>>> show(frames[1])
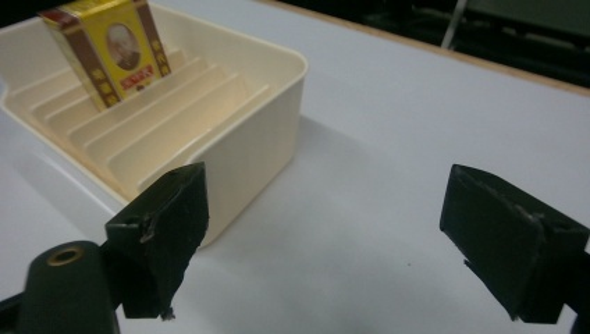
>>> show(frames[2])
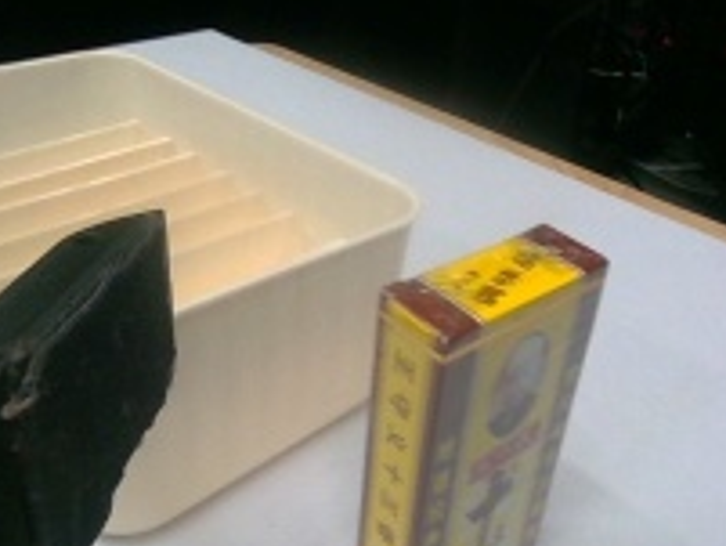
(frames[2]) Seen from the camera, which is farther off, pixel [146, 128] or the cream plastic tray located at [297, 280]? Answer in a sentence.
Pixel [146, 128] is deeper.
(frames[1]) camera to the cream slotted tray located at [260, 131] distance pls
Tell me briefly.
Around 18.7 centimetres.
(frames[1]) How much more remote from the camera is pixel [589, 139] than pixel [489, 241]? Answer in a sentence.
That's about 21.8 centimetres.
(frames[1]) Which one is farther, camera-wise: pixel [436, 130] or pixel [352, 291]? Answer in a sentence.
The more distant is pixel [436, 130].
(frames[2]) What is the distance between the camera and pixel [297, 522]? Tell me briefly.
Close to 28.0 centimetres.
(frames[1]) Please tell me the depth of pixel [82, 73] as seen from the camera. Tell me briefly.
19.9 centimetres from the camera.
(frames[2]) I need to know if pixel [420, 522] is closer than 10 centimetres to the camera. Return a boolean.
false
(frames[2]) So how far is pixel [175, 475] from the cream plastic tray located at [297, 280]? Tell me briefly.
roughly 7.4 centimetres
